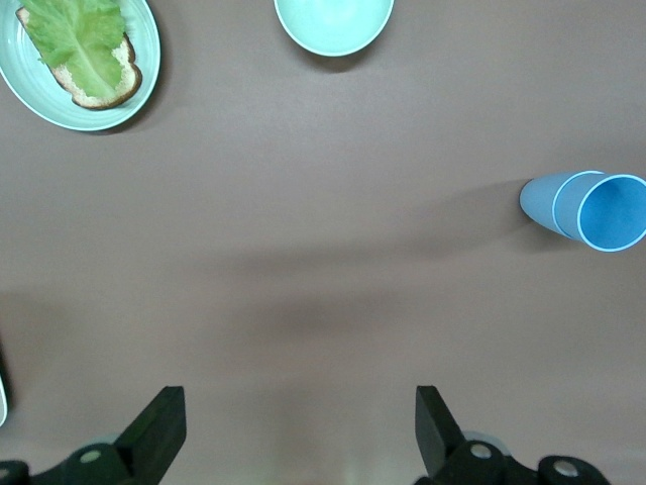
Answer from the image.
[request] For alignment with the green bowl at (328, 27), would you move the gripper left or right? Reply in plain English.
[reply] Relative to my fingers, the green bowl at (328, 27) is on my right.
[request] If I'm looking through this camera, how far away is the green bowl at (328, 27)? No need to be exact. Reply in plain English.
[reply] Along the camera's viewing axis, the green bowl at (328, 27) is 47 centimetres out.
[request] How much up-down offset separates the green bowl at (328, 27) from the TCP's approach line in the tool frame? No need to be exact. Reply in plain English.
[reply] According to the wrist camera, the green bowl at (328, 27) sits relative to the claw's center line at 30 centimetres up.
